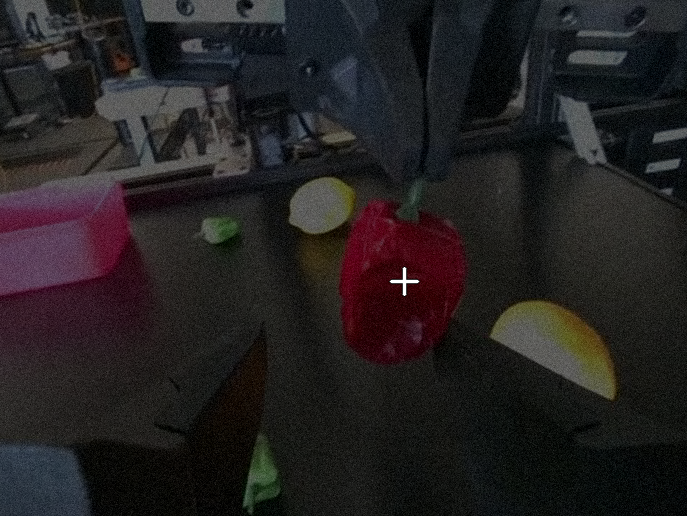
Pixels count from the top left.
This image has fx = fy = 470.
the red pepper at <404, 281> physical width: 2.6 centimetres
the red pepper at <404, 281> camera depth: 9.5 centimetres
